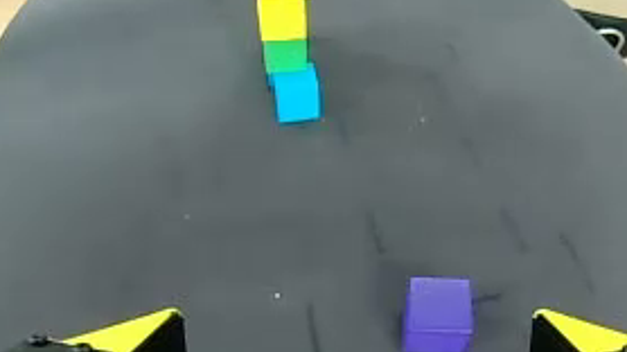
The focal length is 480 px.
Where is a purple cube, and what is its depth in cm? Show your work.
Position in the image: (438, 303)
Endpoints: (404, 317), (472, 317)
Apparent size = 472 − 404 = 68 px
Physical size ≈ 3.1 cm
Depth = focal length × physical size / apparent size = 480 × 3.1 / 68 = 21.9 cm
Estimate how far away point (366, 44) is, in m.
0.419
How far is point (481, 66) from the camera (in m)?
0.401
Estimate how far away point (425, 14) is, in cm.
46.3
